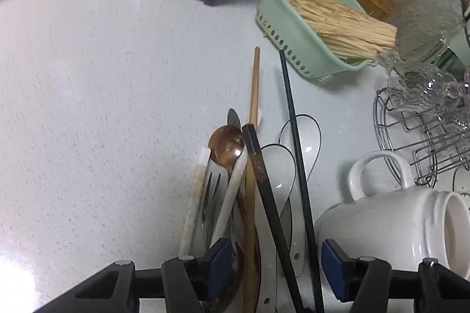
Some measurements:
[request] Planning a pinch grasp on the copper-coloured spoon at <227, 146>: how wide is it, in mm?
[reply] I'd put it at 28 mm.
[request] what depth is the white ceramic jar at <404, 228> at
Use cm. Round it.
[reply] 18 cm.
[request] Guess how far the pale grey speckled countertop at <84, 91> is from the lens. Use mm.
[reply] I'd say 173 mm.
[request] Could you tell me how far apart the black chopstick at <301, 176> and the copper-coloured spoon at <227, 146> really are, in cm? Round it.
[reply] Close to 7 cm.
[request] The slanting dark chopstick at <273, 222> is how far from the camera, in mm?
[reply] 219 mm or so.
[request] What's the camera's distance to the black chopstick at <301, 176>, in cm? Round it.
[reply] The depth is 24 cm.
